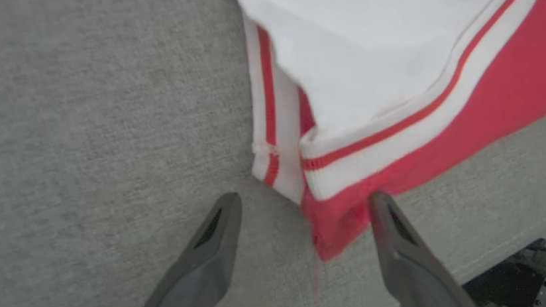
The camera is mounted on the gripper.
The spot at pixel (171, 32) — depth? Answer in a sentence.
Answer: Along the camera's viewing axis, the spot at pixel (171, 32) is 12.0cm out.
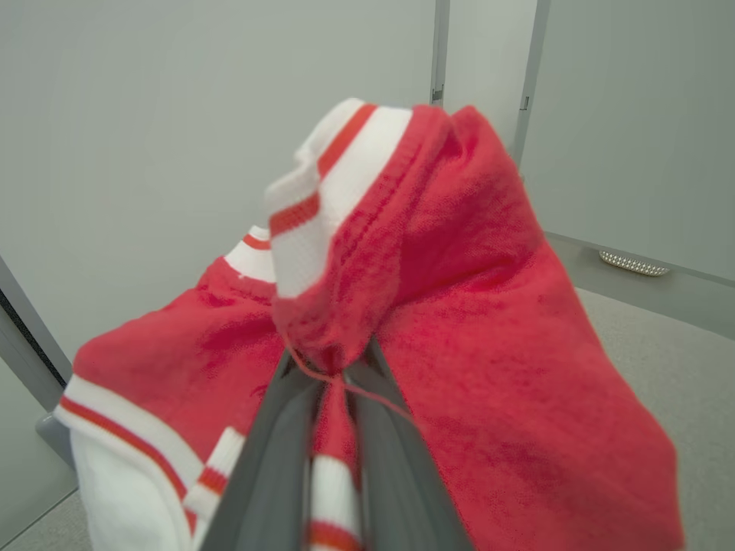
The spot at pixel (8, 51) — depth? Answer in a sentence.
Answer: Along the camera's viewing axis, the spot at pixel (8, 51) is 35.2cm out.
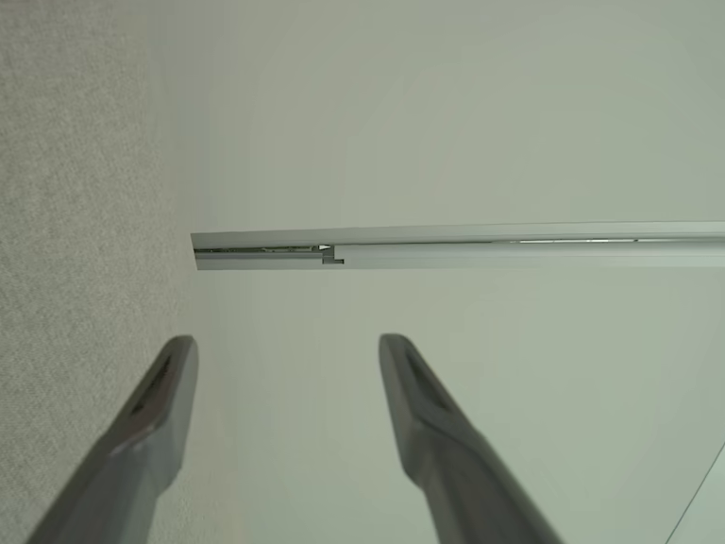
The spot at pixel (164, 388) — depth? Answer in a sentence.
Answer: Along the camera's viewing axis, the spot at pixel (164, 388) is 8.0cm out.
